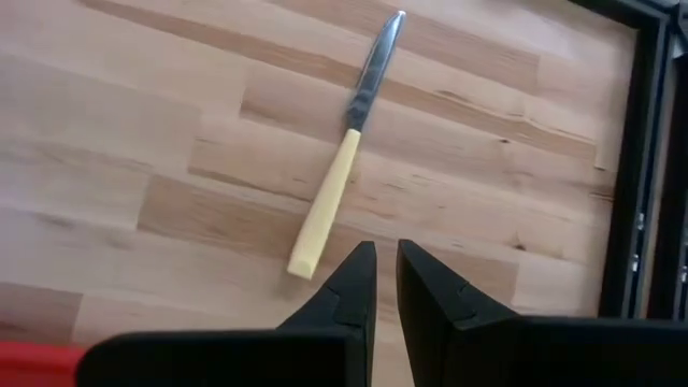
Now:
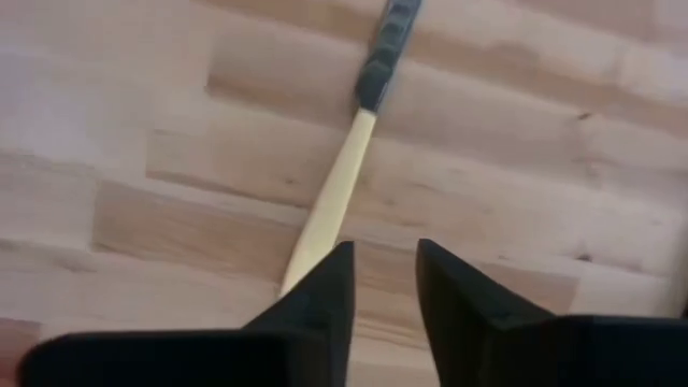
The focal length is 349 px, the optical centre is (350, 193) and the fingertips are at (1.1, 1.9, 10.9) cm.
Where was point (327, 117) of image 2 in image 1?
[324, 135]
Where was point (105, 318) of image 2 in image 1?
[137, 291]
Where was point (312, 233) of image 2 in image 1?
[312, 222]
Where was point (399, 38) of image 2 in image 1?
[375, 82]
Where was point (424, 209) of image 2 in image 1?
[395, 204]
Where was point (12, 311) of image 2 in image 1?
[55, 281]
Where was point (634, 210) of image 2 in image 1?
[550, 210]
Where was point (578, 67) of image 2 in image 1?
[495, 108]
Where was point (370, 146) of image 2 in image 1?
[356, 156]
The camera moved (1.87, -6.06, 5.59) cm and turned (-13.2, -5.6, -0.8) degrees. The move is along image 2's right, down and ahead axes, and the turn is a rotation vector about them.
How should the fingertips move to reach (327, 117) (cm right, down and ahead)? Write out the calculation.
Match in image 1: (324, 135)
Lens distortion: small
With the camera's turn undone = (324, 135) rotated by (13.2, 5.6, 0.8) degrees = (359, 48)
Parallax in y = 48 - 117 = -69 px
Pixels from centre = 48 - 193 = -145 px
Depth = (focal length * move down - pixels from centre * move ahead) / parallax = (349 * (-6.06) - (-145) * 5.59) / (-69) = (-2114.94 - (-810.55)) / (-69) = -1304.39 / (-69) = 18.9 cm
Right of the camera = (x - centre x) * depth / focal length = (327 - 350) * 18.9 / 349 = -1.2 cm
Down from the camera = (y - centre y) * depth / focal length = (117 - 193) * 18.9 / 349 = -4.1 cm
From the fingertips = (right, down, depth) - fingertips = (-1.2, -4.1, 18.9) - (1.1, 1.9, 10.9) = (-2.3, -6.0, 8.0) cm
If I closed now, would that point be between the fingertips? no
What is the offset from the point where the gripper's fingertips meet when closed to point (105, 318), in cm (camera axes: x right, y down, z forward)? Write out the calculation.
Match in image 1: (137, 291)
Lens distortion: small
With the camera's turn undone = (137, 291) rotated by (13.2, 5.6, 0.8) degrees = (187, 203)
Parallax in y = 203 - 318 = -115 px
Pixels from centre = 203 - 193 = 10 px
Depth = (focal length * move down - pixels from centre * move ahead) / parallax = (349 * (-6.06) - 10 * 5.59) / (-115) = (-2114.94 - 55.9) / (-115) = -2170.84 / (-115) = 18.9 cm
Right of the camera ~ -13.5 cm
Down from the camera ~ 6.9 cm
From the fingertips = (right, down, depth) - fingertips = (-13.5, 6.9, 18.9) - (1.1, 1.9, 10.9) = (-14.6, 5.0, 8.0) cm
If I closed now, would that point be between the fingertips? no
